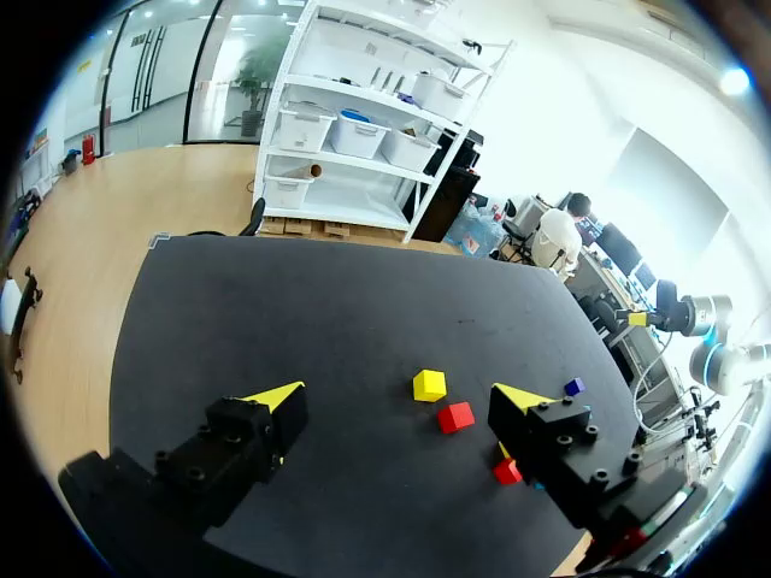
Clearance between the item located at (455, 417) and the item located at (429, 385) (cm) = 1.5
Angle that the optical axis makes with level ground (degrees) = 41
